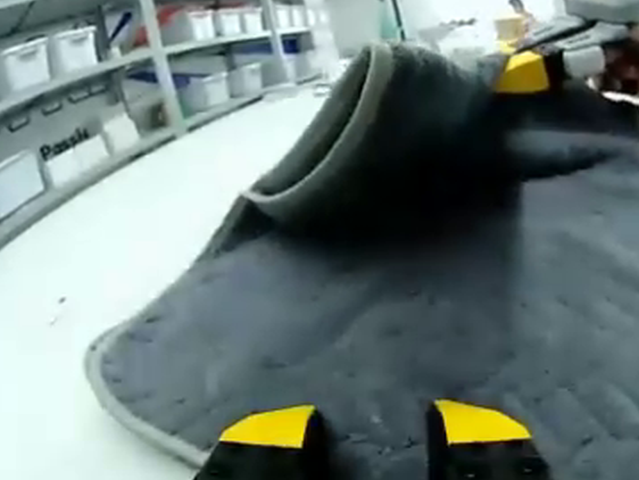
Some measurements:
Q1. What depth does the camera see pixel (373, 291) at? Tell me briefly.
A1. Measured from the camera, pixel (373, 291) is 17 centimetres away.

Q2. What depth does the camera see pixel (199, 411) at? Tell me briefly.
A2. Measured from the camera, pixel (199, 411) is 14 centimetres away.

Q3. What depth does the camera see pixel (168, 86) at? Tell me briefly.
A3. Measured from the camera, pixel (168, 86) is 225 centimetres away.

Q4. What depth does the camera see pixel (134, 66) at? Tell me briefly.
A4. Measured from the camera, pixel (134, 66) is 259 centimetres away.

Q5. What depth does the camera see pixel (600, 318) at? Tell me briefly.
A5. Measured from the camera, pixel (600, 318) is 12 centimetres away.

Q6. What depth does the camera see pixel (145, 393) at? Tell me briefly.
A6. Measured from the camera, pixel (145, 393) is 15 centimetres away.

